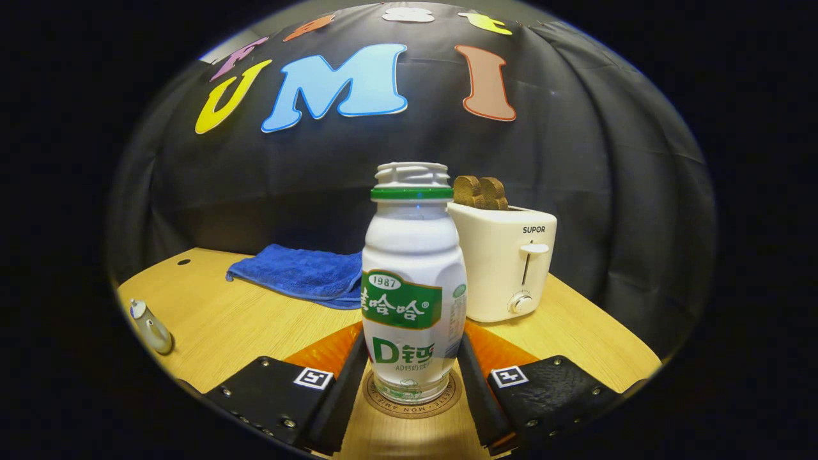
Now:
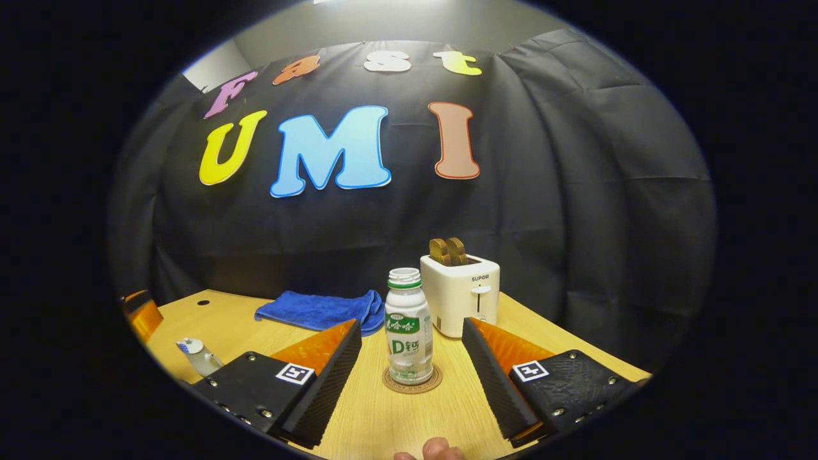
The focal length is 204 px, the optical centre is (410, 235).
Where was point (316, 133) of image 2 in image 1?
[321, 68]
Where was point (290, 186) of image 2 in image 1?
[284, 119]
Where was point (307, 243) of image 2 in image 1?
[296, 185]
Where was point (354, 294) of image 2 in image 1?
[351, 250]
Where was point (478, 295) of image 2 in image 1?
[528, 257]
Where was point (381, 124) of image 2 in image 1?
[399, 57]
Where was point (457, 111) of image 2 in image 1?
[488, 56]
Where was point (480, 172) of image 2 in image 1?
[516, 116]
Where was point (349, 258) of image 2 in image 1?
[346, 204]
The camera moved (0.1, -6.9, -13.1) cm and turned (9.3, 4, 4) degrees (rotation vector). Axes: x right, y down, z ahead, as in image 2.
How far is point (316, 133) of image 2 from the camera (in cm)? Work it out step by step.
Same point in image 1: (321, 68)
Lens distortion: too large to triangulate
Estimated depth ~ 49.2 cm
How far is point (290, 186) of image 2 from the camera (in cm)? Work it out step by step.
Same point in image 1: (284, 119)
Lens distortion: too large to triangulate
Estimated depth ~ 49.1 cm
